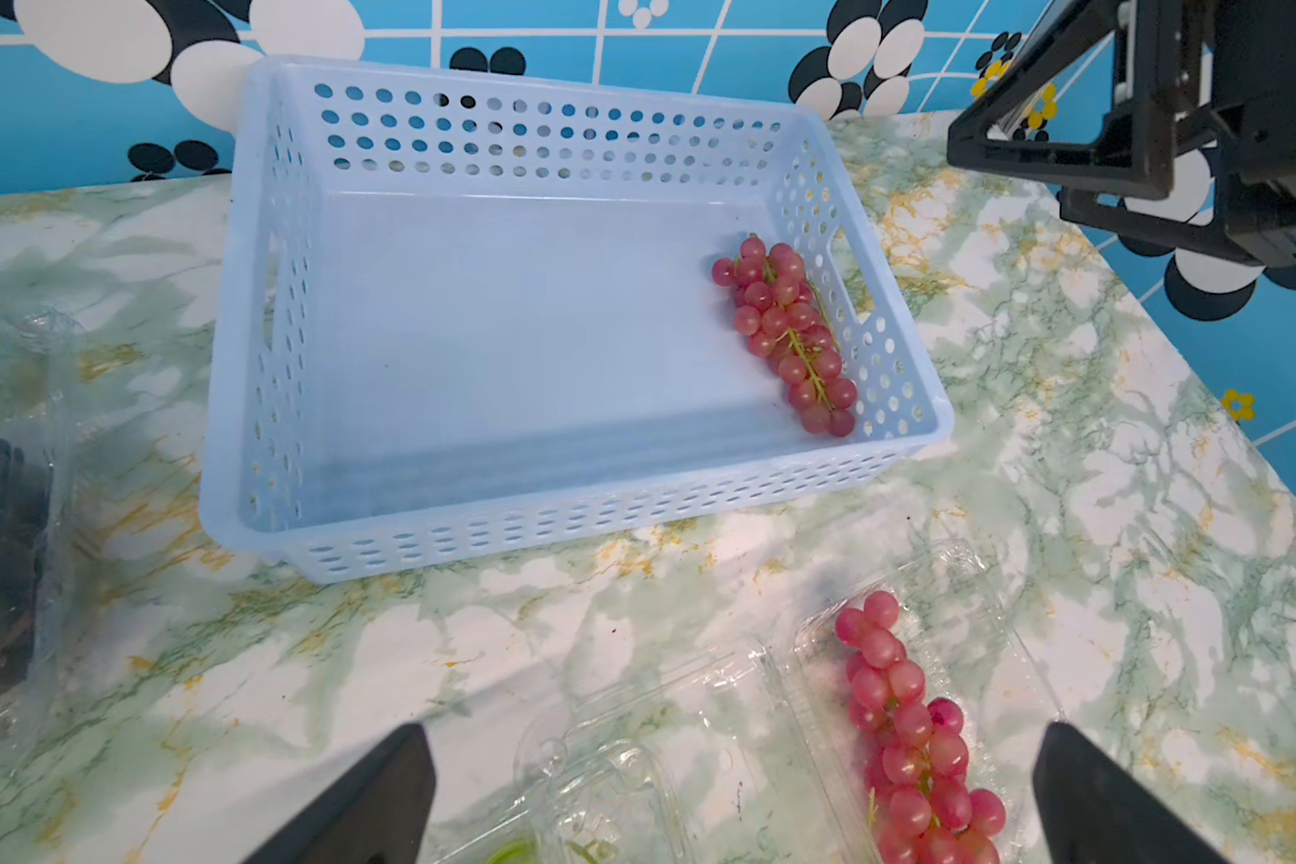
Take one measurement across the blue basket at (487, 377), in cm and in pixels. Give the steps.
Actual span ≈ 34.9 cm
Opposite edges: (219, 312), (934, 372)
Span in pixels = √((934 − 219)² + (372 − 312)²) = 718 px
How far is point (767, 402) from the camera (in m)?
0.415
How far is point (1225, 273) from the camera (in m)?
0.601
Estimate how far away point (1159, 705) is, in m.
0.395
